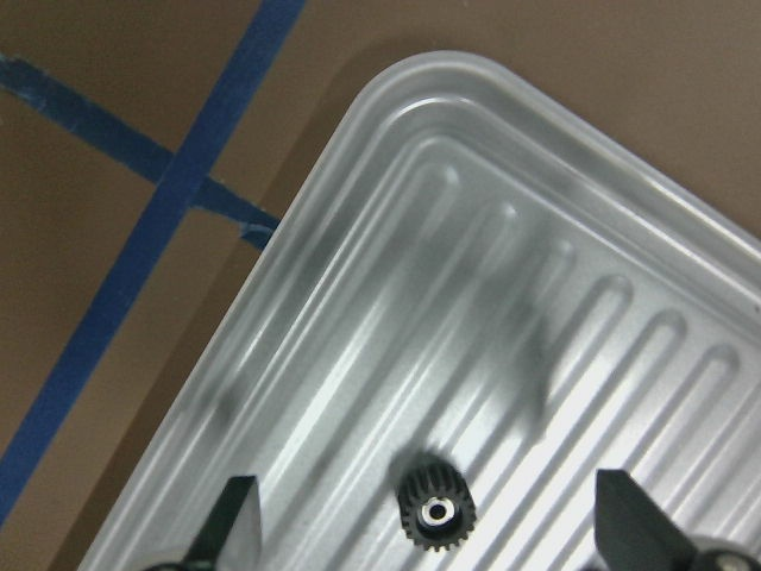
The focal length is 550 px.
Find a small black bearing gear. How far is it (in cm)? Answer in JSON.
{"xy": [436, 508], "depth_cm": 15.8}
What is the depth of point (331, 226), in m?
0.149
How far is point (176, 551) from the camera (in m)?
0.160
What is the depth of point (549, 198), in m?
0.151
